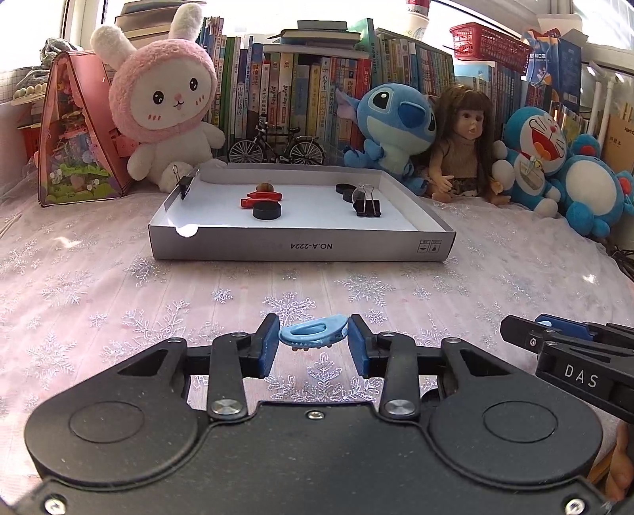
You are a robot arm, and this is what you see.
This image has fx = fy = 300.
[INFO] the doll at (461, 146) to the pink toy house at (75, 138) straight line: 26.1 inches
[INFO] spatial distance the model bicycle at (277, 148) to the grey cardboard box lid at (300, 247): 13.4 inches
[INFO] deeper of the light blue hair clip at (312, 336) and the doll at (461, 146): the doll
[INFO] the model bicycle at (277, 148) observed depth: 21.2 inches
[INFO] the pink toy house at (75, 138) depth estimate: 12.5 inches
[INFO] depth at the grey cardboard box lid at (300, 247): 10.3 inches
